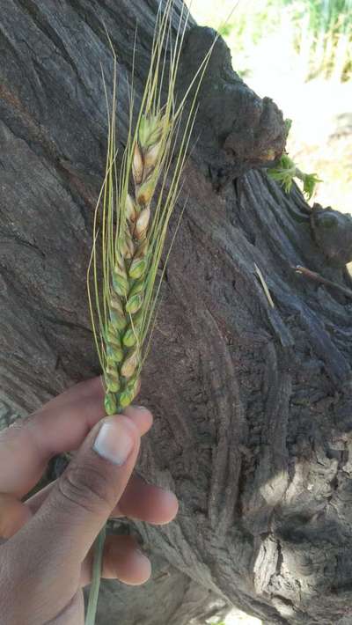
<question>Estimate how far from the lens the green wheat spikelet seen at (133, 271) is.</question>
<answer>Approximately 29.1 centimetres.</answer>
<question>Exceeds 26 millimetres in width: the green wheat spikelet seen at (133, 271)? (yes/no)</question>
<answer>No</answer>
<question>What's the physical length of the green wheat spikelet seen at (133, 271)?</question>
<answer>Best guess, 9.8 centimetres.</answer>
